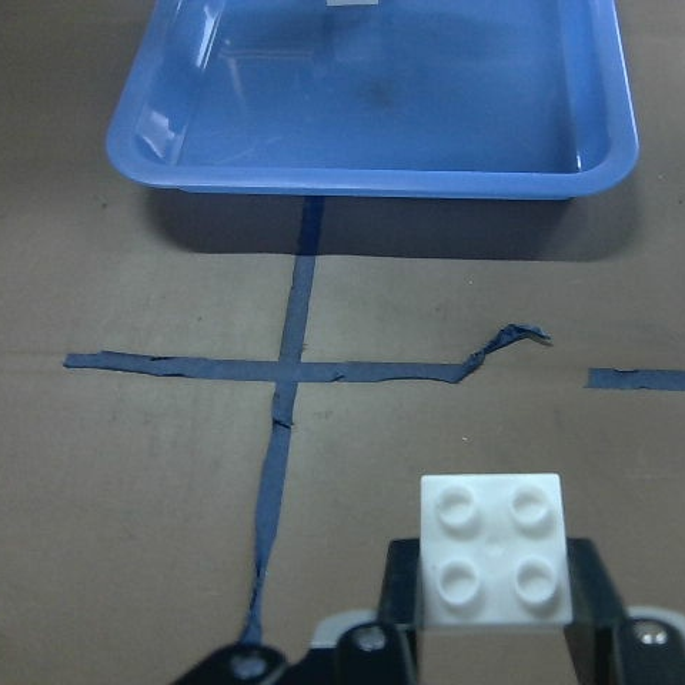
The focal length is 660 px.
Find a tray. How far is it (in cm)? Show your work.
Pixel: (370, 171)
Edge pixels: (120, 99), (631, 99)
Size in the image = 631 - 120 = 511 px
Actual size: about 26.1 cm
Distance = focal length * actual size / size in the image = 660 * 26.1 / 511 = 33.7 cm
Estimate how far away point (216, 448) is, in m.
0.280
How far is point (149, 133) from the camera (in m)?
0.339
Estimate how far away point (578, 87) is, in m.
0.379
